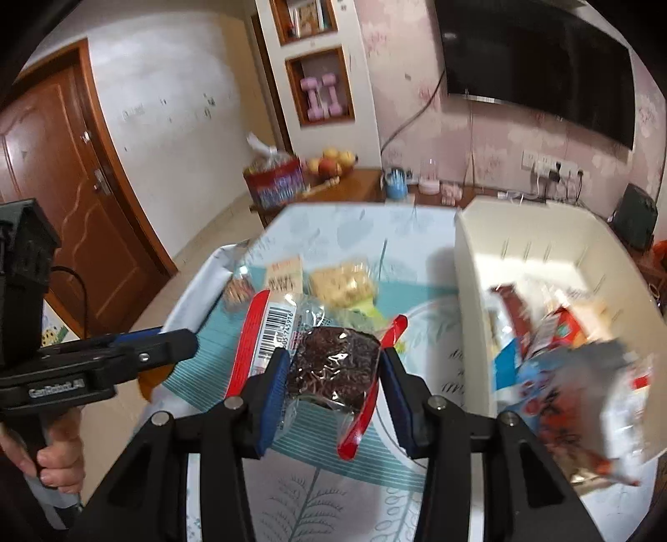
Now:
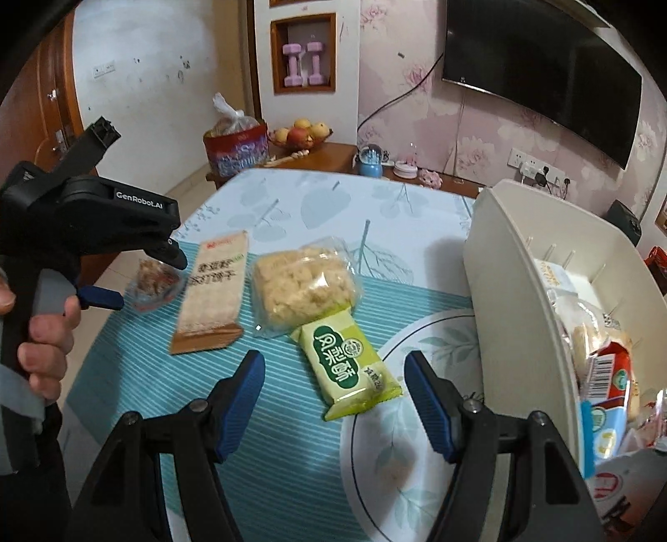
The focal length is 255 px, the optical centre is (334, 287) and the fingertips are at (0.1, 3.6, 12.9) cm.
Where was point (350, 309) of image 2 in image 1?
[372, 299]
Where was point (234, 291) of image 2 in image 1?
[296, 295]
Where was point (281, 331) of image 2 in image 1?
[329, 316]
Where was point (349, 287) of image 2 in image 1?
[371, 286]
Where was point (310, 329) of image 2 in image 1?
[347, 313]
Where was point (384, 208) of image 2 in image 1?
[398, 229]
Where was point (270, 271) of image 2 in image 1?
[320, 281]
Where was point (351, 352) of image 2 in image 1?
[372, 325]
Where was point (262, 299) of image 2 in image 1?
[315, 297]
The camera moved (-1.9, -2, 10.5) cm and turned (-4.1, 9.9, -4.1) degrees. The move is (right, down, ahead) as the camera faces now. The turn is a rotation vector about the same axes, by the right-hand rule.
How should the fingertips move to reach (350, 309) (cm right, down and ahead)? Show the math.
Match in image 1: (372, 299)
Lens distortion: small
With the camera's turn undone = (372, 299) rotated by (4.1, -9.9, 4.1) degrees = (327, 282)
Parallax in y = 282 − 309 = -27 px
Pixels from centre = 282 − 287 = -5 px
Depth = (focal length × move down − pixels from centre × move ahead) ÷ parallax = (255 × (-2) − (-5) × 10.5) ÷ (-27) = (-510 − (-52.5)) ÷ (-27) = -457.5 ÷ (-27) = 16.9 cm
Right of the camera = (x − centre x) × depth ÷ focal length = (350 − 334) × 16.9 ÷ 255 = 1.1 cm
Down from the camera = (y − centre y) × depth ÷ focal length = (309 − 287) × 16.9 ÷ 255 = 1.5 cm
Offset = (right, down, depth) − fingertips = (1.1, 1.5, 16.9) − (0.1, 3.6, 12.9) = (1.0, -2.1, 4.0) cm
Between the fingers? no
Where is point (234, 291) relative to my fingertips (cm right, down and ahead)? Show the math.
Match in image 1: (296, 295)
Lens distortion: small
With the camera's turn undone = (296, 295) rotated by (4.1, -9.9, 4.1) degrees = (249, 272)
Parallax in y = 272 − 291 = -19 px
Pixels from centre = 272 − 287 = -15 px
Depth = (focal length × move down − pixels from centre × move ahead) ÷ parallax = (255 × (-2) − (-15) × 10.5) ÷ (-19) = (-510 − (-157.5)) ÷ (-19) = -352.5 ÷ (-19) = 18.6 cm
Right of the camera ≈ -7.7 cm
Down from the camera ≈ 0.3 cm
Offset = (right, down, depth) − fingertips = (-7.7, 0.3, 18.6) − (0.1, 3.6, 12.9) = (-7.8, -3.3, 5.7) cm
Between the fingers? no
